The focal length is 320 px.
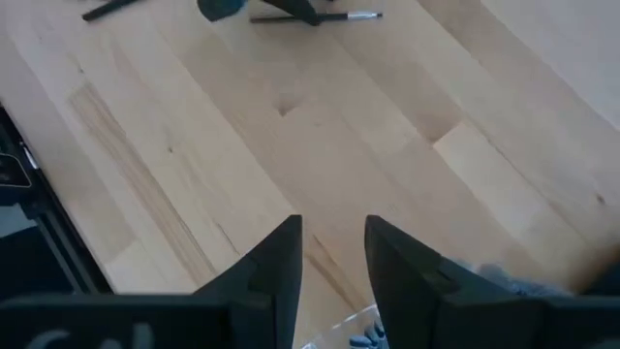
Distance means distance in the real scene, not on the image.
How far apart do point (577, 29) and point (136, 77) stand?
45.2 centimetres

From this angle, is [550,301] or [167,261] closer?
[550,301]

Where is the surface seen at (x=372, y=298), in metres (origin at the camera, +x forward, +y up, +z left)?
(0.285, -0.111, -0.060)

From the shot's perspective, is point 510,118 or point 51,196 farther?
point 51,196

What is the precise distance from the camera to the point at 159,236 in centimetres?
31.4

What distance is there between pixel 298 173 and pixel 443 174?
137mm

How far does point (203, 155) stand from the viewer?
1.055 feet

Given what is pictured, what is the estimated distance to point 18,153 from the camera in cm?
32.9

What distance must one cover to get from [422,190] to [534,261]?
0.11 m

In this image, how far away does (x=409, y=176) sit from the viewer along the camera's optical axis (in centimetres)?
29.8

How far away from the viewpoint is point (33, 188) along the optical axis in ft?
1.06

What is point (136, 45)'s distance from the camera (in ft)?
1.13

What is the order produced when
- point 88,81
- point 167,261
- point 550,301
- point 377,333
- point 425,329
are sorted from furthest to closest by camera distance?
point 88,81, point 167,261, point 377,333, point 425,329, point 550,301

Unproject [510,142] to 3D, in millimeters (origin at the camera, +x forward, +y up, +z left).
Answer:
(292, 31, -191)

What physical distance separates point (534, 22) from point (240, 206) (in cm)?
34.3

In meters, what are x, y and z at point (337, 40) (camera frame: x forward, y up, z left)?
(0.326, 0.141, -0.033)

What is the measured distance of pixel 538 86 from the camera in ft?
0.97

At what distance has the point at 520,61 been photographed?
303mm

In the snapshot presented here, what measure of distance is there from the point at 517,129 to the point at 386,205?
0.14 m

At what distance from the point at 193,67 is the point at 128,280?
0.23 metres

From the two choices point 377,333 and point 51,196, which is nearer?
point 377,333

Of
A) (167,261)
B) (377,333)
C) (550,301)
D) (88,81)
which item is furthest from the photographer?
(88,81)

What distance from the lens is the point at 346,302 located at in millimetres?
286
